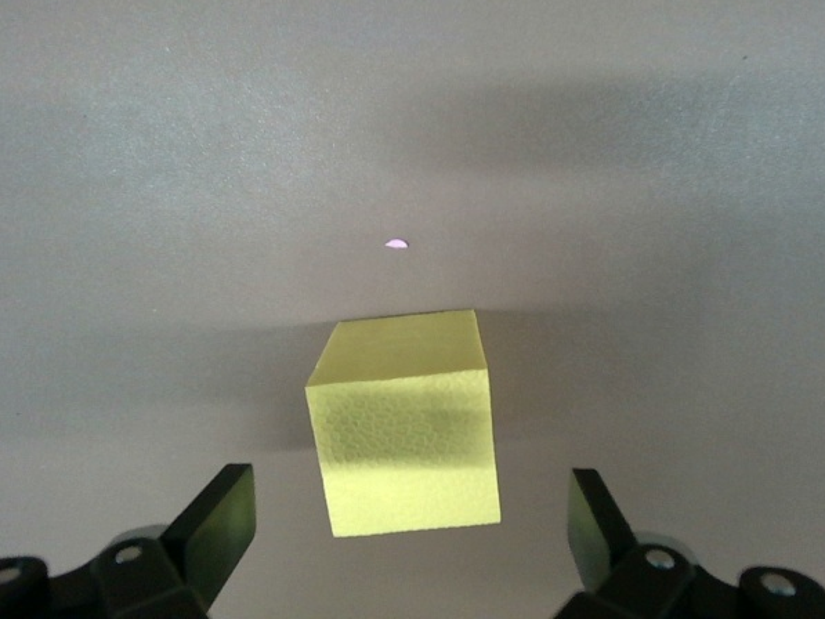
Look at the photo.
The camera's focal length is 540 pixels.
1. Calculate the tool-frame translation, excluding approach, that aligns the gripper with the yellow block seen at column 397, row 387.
left: 0.006 m / up: 0.030 m
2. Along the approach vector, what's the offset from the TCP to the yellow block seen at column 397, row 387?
about 0.013 m
